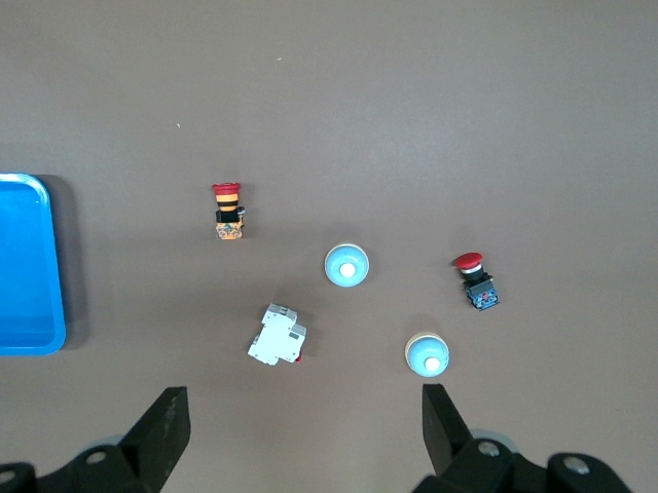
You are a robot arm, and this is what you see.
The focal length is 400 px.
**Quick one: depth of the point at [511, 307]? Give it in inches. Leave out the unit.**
23.3

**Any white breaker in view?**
Yes

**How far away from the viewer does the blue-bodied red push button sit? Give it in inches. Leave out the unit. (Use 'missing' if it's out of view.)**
22.1

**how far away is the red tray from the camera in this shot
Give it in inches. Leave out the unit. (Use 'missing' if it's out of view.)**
missing

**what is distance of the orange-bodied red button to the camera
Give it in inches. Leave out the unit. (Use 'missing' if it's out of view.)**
21.4

